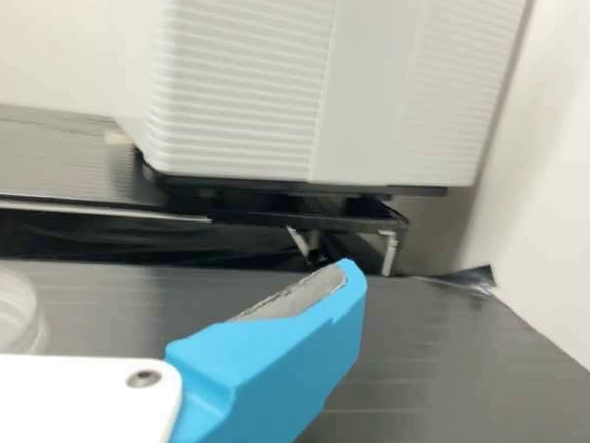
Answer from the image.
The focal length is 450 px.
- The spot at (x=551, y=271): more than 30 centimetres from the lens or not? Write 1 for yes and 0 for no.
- 1
